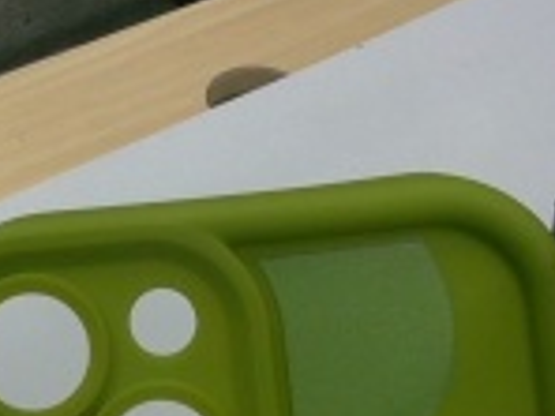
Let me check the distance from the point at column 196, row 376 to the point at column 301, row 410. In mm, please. around 12 millimetres
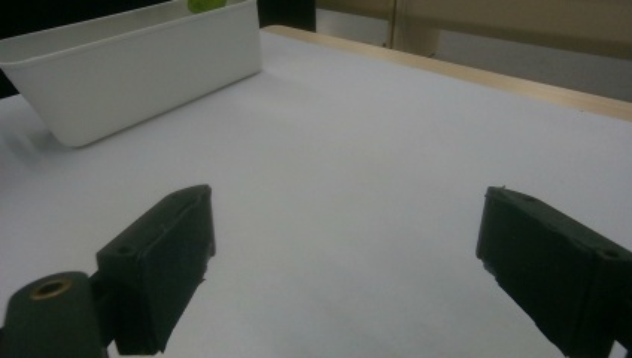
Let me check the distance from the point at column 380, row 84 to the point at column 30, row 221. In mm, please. around 383 millimetres
